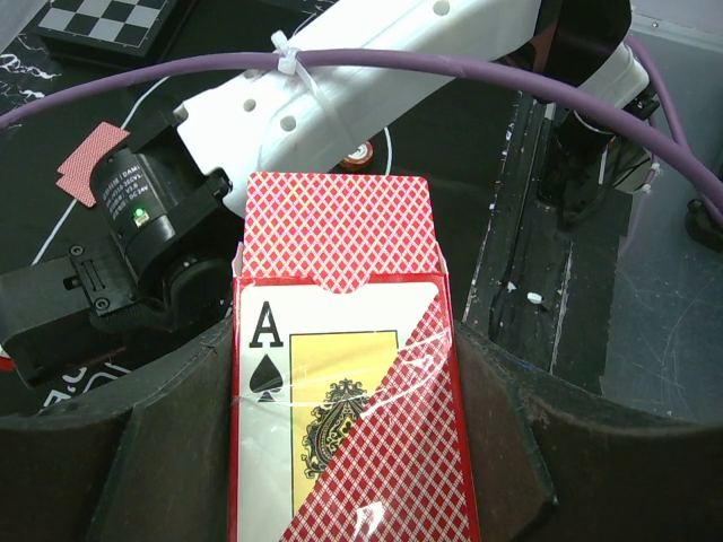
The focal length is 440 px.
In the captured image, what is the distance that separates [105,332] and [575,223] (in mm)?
513

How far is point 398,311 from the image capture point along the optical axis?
134 mm

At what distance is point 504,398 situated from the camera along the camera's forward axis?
9.0 cm

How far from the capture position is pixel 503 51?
0.239 meters

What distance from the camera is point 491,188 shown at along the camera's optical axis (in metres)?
0.551

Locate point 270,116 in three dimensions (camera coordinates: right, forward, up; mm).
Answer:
(-39, 211, 75)

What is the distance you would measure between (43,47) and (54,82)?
7.0 centimetres

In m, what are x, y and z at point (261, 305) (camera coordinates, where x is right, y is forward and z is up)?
(-0.027, 0.131, -0.009)

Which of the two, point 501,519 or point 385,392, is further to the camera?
point 385,392

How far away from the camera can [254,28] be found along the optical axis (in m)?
0.639

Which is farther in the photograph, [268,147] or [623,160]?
[623,160]

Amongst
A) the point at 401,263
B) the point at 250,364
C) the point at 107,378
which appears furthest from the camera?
the point at 107,378

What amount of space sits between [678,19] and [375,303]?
83.8 cm

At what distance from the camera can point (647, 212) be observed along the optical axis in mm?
547

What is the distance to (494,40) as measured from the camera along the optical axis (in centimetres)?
22.8

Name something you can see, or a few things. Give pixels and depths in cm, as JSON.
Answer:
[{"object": "red-patterned card box", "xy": [346, 383], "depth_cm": 12.0}]

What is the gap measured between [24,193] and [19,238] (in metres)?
0.061

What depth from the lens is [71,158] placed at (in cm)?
54.4
